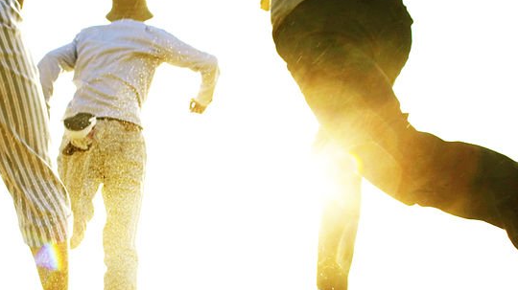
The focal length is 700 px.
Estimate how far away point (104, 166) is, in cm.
273.4
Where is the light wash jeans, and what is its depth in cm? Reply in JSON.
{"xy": [121, 211], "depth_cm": 266.9}
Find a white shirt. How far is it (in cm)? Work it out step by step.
Position in the image: (122, 67)
Opposite edges: (41, 75), (216, 59)
Apparent span = sqrt((216 - 41)^2 + (75 - 59)^2) = 176 px
True span: about 72.3 cm
Depth = focal length * true span / apparent span = 700 * 72.3 / 176 = 287.6 cm
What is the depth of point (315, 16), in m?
1.558
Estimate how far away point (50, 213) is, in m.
1.889
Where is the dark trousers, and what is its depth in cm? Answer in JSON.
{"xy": [420, 161], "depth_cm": 134.5}
